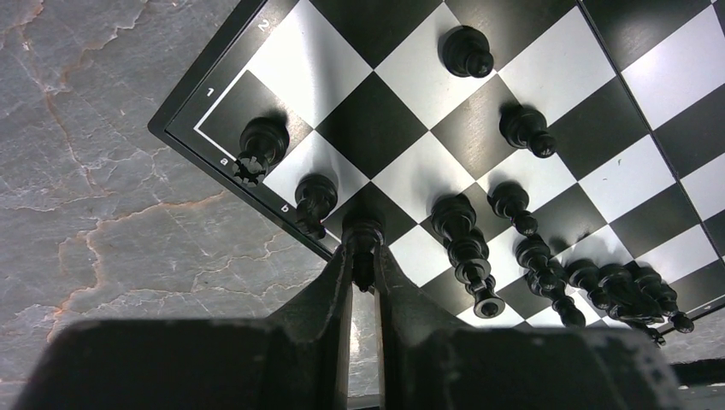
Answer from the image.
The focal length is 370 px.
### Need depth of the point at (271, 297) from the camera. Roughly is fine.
8 in.

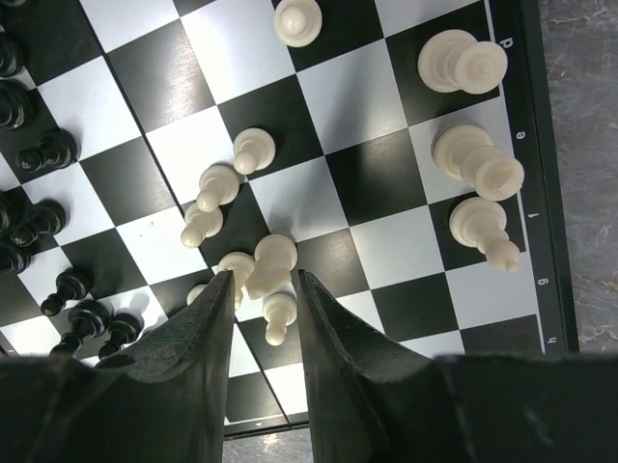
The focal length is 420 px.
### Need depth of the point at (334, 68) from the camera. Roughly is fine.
6 in.

